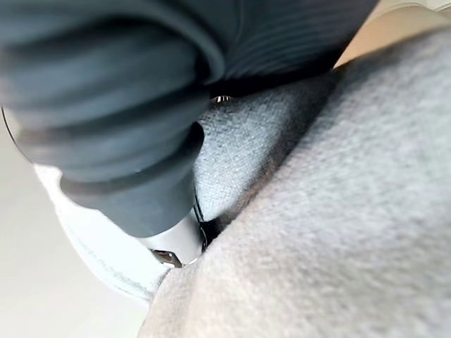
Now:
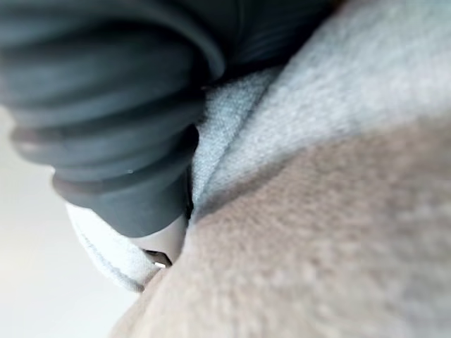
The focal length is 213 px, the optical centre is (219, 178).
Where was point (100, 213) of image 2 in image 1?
on the gripper
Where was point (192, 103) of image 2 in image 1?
on the gripper
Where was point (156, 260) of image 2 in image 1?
on the gripper
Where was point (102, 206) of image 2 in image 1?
on the gripper
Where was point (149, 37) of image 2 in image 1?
on the gripper
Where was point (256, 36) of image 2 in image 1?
on the gripper
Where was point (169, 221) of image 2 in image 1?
on the gripper
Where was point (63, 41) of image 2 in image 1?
on the gripper
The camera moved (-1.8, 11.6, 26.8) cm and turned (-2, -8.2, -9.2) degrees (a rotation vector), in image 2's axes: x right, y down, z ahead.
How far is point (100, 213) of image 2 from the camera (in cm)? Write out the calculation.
Match in image 1: it moves with the camera, so can't triangulate
Depth by eye ~ 6.1 cm
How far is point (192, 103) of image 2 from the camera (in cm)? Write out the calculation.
Match in image 1: it moves with the camera, so can't triangulate
Depth by eye ~ 5.3 cm
